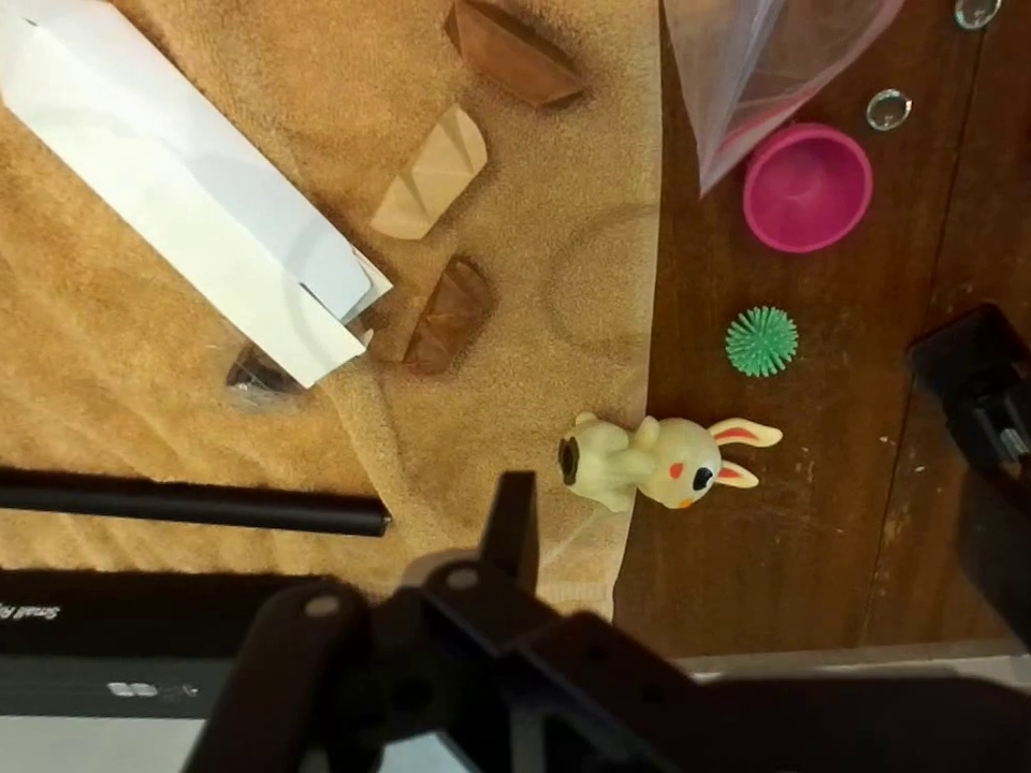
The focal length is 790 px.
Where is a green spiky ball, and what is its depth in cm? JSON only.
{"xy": [761, 343], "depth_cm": 42.4}
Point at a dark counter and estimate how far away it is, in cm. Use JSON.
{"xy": [825, 581], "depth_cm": 60.1}
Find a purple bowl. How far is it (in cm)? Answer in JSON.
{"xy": [807, 192], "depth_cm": 39.5}
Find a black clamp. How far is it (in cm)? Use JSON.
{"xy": [990, 403], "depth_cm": 40.4}
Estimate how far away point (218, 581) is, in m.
0.545
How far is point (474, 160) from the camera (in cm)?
35.6
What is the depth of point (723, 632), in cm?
64.1
